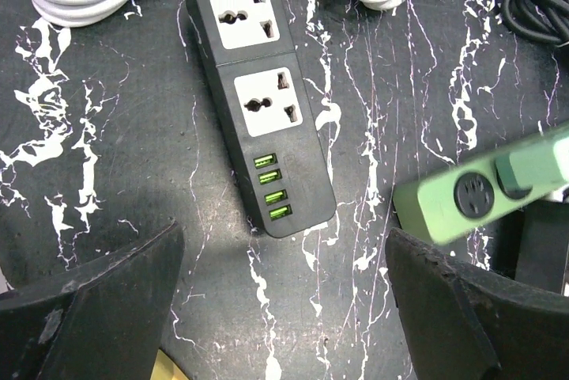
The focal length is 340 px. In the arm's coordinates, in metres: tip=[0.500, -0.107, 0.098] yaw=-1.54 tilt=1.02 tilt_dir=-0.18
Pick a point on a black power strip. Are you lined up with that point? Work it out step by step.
Black power strip: pixel (247, 49)
Where the gripper would land, going straight down: (244, 233)
Offset right in the image ≈ -0.009 m
Offset up in the image ≈ 0.101 m
Image right, in the arm's axes = (cos(yaw), sin(yaw)) = (cos(-1.54), sin(-1.54)) = (0.031, -1.000)
Image up, in the arm's axes = (-sin(yaw), cos(yaw)) = (1.000, 0.031)
Move = offset right × image right + offset up × image up = -0.009 × (0.031, -1.000) + 0.101 × (1.000, 0.031) = (0.101, 0.012) m
New position = tip + move = (0.500, -0.107) + (0.101, 0.012) = (0.601, -0.095) m
Length of the move = √(0.101² + 0.012²) = 0.102 m
Lined up (within 0.02 m)? 0.102 ≥ 0.02, so no
